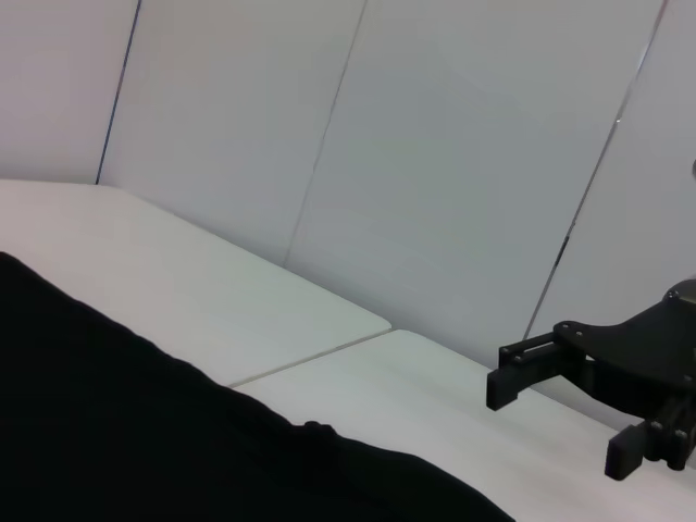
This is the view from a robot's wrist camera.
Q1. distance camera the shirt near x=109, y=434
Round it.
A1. 46 centimeters

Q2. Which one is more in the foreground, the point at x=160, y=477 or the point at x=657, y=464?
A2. The point at x=160, y=477

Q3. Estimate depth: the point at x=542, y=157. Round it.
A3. 86 centimeters

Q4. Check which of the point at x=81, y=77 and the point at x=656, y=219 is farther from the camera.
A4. The point at x=81, y=77

